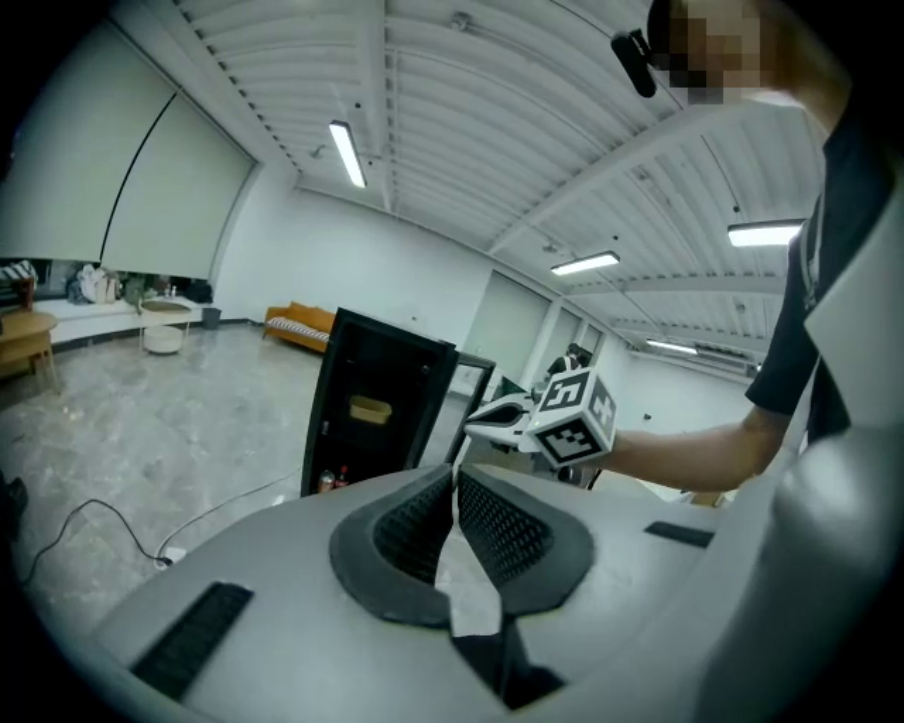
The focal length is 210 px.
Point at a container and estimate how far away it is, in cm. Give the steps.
Pixel: (372, 411)
Edge pixels: (349, 405), (390, 416)
Size in pixels = √((390 - 349)² + (416 - 405)²) = 42 px
Physical size ≈ 16.7 cm
Distance from the camera = focal length · physical size / size in pixels = 210 · 16.7 / 42 = 83.5 cm
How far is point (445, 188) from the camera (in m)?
2.556
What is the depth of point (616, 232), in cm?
204.9
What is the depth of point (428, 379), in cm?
73.6
